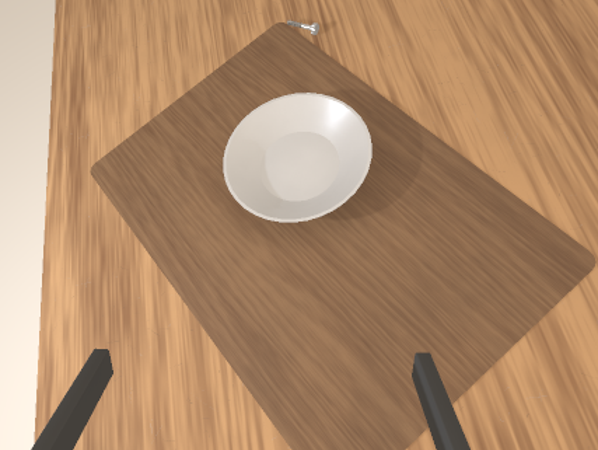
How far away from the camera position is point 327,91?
18.54 inches

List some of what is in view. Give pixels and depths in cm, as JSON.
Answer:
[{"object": "bolt", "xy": [311, 28], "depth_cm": 49.8}, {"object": "plate", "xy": [297, 157], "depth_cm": 43.9}]

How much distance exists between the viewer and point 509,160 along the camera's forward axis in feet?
1.326

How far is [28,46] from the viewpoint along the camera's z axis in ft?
6.056

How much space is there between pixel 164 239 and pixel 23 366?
113.6cm

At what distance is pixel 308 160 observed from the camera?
0.435 m

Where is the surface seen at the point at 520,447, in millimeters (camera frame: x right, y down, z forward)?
(156, 157, 312)

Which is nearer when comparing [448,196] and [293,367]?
[293,367]

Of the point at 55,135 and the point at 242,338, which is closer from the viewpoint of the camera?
the point at 242,338

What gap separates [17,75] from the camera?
1.787 metres

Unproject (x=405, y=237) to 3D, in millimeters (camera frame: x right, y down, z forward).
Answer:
(93, 11, 390)

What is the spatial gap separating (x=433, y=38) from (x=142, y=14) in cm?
36.4

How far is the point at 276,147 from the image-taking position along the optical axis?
44.8 centimetres

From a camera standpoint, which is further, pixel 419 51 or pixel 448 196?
pixel 419 51

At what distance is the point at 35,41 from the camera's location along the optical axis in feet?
6.078

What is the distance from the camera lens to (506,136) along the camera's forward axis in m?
0.414

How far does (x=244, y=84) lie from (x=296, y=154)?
0.383 feet

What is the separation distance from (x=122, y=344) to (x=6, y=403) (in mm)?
1134
